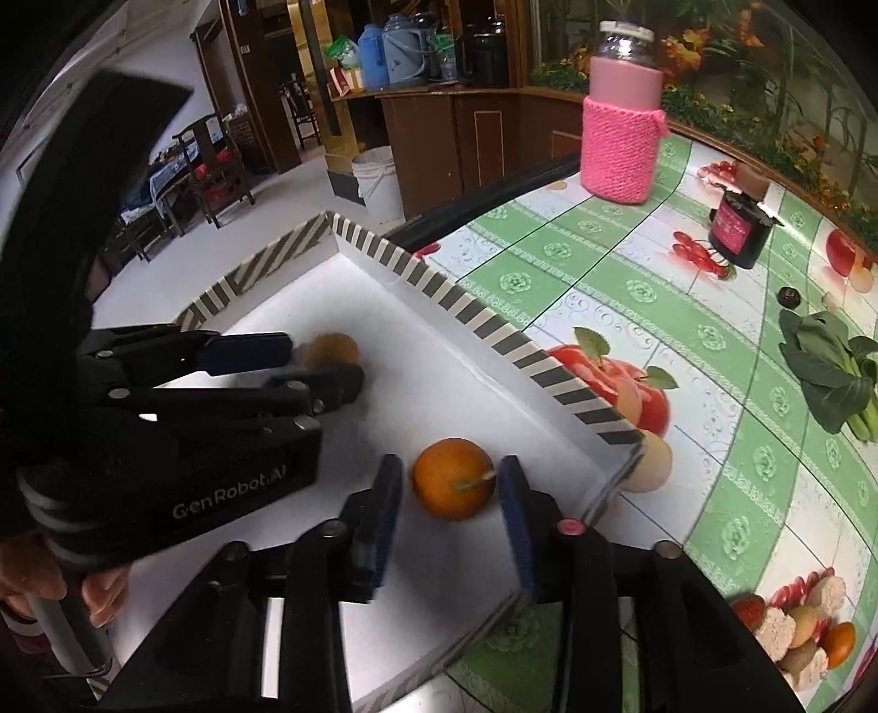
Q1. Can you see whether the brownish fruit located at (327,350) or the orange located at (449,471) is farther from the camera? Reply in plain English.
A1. Probably the brownish fruit.

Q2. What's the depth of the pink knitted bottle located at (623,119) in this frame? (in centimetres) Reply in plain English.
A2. I'd say 19.3 centimetres.

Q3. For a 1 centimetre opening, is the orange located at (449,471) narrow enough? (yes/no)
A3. No.

